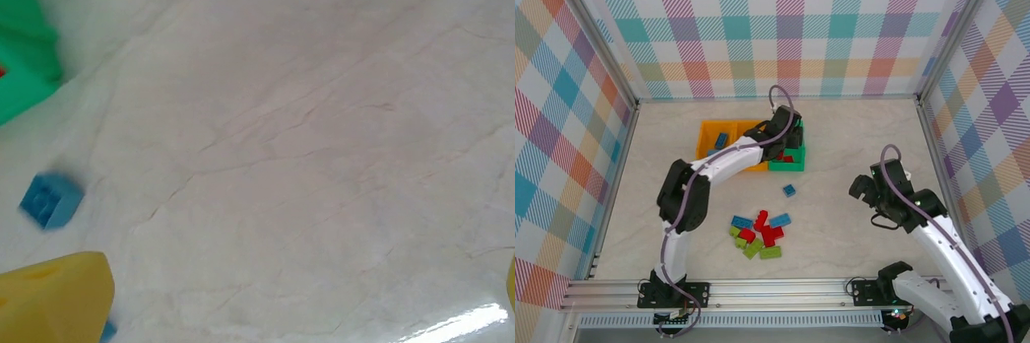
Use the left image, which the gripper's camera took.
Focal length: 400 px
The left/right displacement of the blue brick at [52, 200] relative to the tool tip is nineteen centimetres to the left.
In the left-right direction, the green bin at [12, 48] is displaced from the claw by twenty centimetres to the left.
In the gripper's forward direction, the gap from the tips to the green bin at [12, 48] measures twenty centimetres.
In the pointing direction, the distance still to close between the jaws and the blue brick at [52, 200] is seventeen centimetres.
